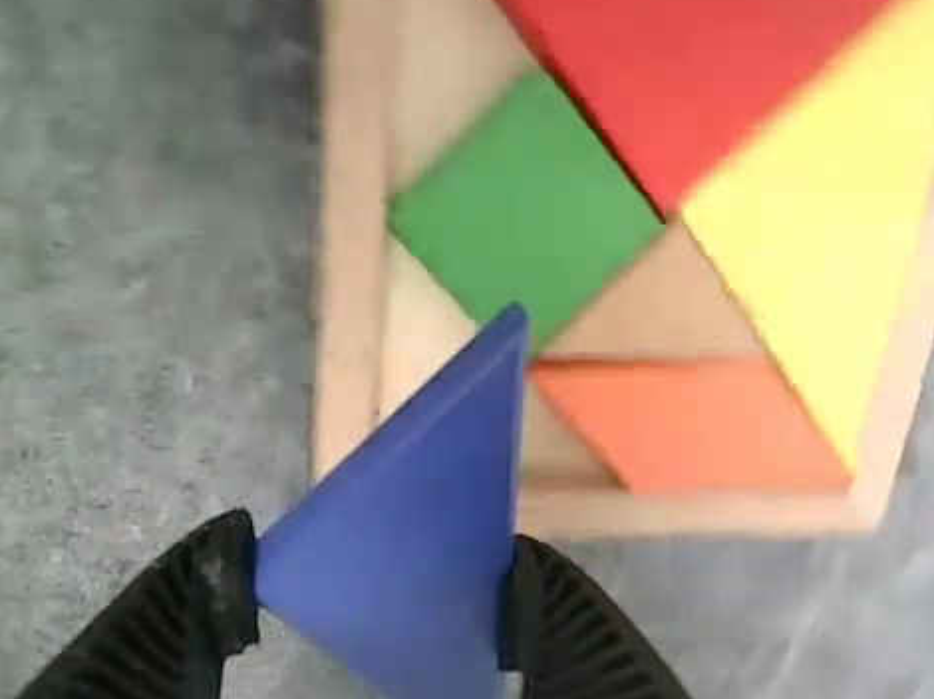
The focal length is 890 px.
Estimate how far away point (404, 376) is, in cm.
16.8
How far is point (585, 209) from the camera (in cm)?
15.6
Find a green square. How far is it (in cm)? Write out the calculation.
Position in the image: (527, 207)
Opposite edges: (447, 290), (601, 143)
Apparent size = √((601 - 447)² + (290 - 143)²) = 213 px
Real size ≈ 3.6 cm
Depth = focal length × real size / apparent size = 890 × 3.6 / 213 = 15.0 cm
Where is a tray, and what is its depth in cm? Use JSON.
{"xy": [352, 237], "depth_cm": 15.2}
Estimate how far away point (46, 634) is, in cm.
17.4
